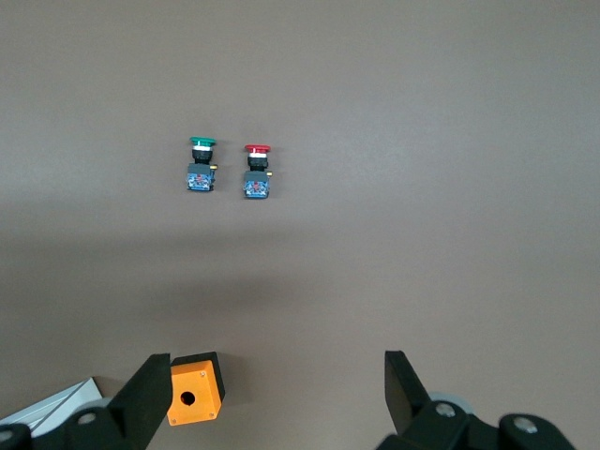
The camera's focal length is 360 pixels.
Sideways distance, fingertips to the metal bolt @ (523, 424) (inches)? 2.7 right
Please tell me the depth of the metal bolt @ (523, 424) as seen from the camera. [inches] Leave out the unit. 3.7
